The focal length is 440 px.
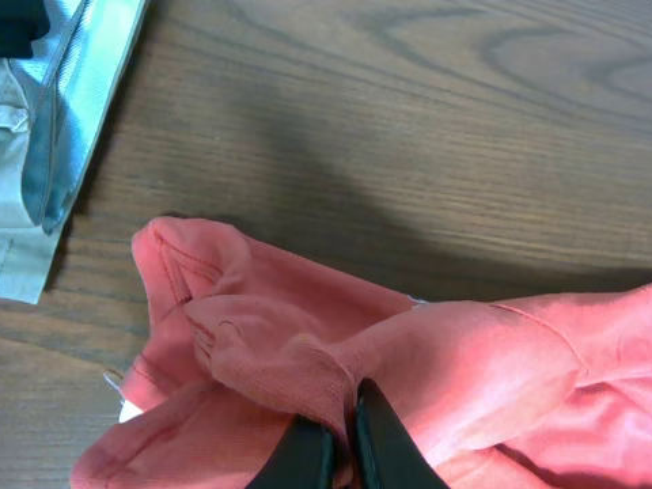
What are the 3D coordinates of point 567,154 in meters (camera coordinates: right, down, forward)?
(0.184, -0.069, 0.327)

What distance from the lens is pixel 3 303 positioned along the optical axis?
0.715 ft

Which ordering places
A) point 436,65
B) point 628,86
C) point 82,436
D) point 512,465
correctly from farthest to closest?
point 628,86
point 436,65
point 512,465
point 82,436

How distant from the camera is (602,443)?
25.6cm

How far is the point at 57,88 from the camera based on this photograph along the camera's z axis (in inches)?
8.42

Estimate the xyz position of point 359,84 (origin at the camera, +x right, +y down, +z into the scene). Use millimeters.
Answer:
(23, -110, 302)

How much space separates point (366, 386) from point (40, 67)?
0.209 meters

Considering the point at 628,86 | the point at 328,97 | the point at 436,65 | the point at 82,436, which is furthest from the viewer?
the point at 628,86

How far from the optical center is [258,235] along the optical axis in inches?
10.07

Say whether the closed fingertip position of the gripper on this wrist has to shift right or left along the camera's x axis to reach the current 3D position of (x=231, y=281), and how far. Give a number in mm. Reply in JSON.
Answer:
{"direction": "left", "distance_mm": 51}

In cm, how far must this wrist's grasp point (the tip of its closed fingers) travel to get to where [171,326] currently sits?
14.9

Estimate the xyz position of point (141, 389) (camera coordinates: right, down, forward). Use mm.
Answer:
(-87, 68, 211)

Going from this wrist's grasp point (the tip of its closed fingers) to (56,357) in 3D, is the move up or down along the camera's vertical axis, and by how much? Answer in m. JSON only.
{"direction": "down", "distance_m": 0.021}

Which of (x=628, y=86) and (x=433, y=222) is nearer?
(x=433, y=222)

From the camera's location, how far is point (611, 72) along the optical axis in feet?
1.197

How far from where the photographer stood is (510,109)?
12.86 inches

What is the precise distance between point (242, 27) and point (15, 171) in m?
0.182

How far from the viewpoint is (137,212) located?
0.245 meters

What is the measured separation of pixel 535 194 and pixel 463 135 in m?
0.067

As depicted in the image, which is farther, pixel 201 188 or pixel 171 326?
pixel 201 188

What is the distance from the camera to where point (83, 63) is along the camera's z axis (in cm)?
22.2

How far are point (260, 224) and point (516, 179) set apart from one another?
0.185 meters

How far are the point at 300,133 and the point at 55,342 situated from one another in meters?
0.177

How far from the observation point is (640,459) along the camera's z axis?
0.258 m

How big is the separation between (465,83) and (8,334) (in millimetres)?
322

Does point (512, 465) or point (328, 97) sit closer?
point (512, 465)

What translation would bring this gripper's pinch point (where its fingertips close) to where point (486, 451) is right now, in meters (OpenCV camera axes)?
(0.086, 0.081, 0.144)
